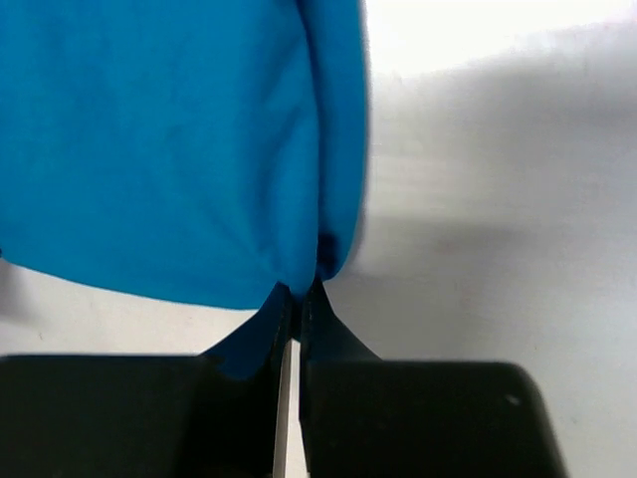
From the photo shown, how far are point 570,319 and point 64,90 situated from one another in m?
0.210

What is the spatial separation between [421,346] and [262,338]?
80mm

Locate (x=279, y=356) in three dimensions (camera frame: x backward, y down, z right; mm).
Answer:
(-77, 22, -8)

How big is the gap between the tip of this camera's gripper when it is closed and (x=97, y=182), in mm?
107

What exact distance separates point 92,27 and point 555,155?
165 millimetres

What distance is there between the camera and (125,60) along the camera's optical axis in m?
0.144

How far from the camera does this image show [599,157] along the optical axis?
0.104 meters

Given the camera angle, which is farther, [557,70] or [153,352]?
[153,352]

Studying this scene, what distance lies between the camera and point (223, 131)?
0.135 metres

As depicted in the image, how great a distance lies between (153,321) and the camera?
0.203 meters

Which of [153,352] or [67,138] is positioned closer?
[67,138]

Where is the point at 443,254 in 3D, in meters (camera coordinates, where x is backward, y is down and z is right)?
(-0.130, 0.003, 0.042)

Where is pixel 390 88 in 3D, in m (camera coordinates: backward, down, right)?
(-0.117, -0.047, 0.022)

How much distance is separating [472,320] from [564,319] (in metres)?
0.028

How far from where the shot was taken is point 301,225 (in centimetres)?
13.4

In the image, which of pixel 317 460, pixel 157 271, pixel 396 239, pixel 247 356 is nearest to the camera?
pixel 317 460

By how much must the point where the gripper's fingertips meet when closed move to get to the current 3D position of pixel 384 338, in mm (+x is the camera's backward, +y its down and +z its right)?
(-2, 20, 32)

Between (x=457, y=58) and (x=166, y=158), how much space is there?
0.361 feet

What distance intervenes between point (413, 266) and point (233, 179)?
0.071 metres

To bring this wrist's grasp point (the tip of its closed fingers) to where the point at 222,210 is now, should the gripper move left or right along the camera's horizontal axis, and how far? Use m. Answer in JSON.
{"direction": "left", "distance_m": 0.030}

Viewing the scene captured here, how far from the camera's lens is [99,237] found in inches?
7.42

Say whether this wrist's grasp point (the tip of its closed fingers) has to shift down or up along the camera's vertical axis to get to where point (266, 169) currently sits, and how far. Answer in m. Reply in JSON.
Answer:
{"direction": "up", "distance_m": 0.043}

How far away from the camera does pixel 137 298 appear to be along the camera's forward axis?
201 mm

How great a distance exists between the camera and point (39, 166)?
0.185 metres

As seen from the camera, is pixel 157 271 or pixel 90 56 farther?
pixel 157 271

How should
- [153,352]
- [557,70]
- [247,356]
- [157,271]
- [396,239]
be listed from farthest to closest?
[153,352], [157,271], [396,239], [557,70], [247,356]

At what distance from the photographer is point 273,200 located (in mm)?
138
